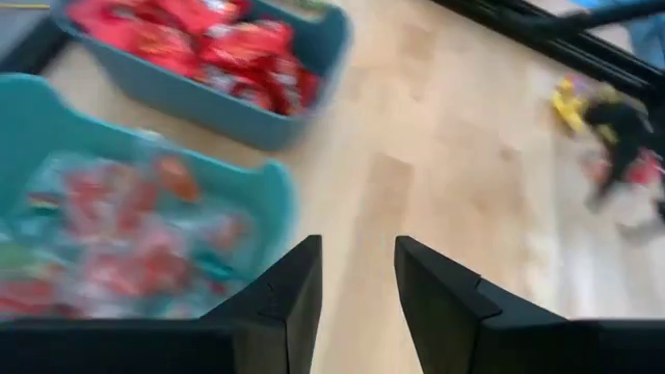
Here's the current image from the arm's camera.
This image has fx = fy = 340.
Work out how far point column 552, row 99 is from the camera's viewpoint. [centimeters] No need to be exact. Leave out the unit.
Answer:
46
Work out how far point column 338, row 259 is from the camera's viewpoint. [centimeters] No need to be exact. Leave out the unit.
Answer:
30
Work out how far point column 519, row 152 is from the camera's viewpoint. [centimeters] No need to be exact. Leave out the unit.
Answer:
41
